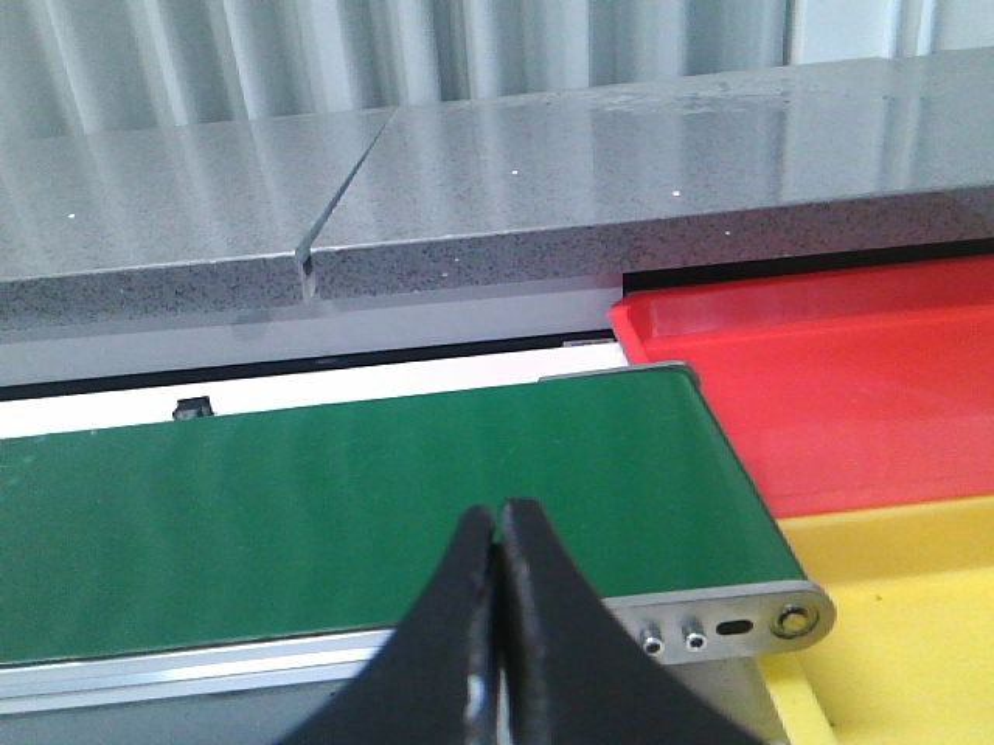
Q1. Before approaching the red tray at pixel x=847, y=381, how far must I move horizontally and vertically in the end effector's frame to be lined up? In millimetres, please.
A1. Right: 218 mm and down: 115 mm.

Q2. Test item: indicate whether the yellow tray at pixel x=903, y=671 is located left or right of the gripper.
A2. Right.

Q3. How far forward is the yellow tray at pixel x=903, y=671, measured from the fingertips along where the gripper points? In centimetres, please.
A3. ~14 cm.

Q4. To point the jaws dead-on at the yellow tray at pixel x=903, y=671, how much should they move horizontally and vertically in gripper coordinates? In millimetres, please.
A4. Right: 153 mm and down: 146 mm.

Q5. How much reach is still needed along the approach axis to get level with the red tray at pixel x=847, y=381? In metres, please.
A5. ~0.35 m.

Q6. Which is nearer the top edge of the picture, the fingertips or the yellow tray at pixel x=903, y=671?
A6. The fingertips.

